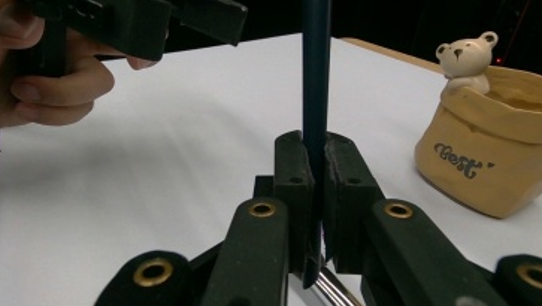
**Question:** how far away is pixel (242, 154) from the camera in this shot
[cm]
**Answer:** 27.2

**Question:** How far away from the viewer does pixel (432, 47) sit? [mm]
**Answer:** 1378

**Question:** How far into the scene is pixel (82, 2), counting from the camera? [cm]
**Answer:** 12.4

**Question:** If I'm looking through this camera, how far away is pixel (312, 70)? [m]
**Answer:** 0.076

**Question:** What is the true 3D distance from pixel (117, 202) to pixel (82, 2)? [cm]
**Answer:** 13.7

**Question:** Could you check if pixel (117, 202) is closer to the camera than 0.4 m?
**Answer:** Yes

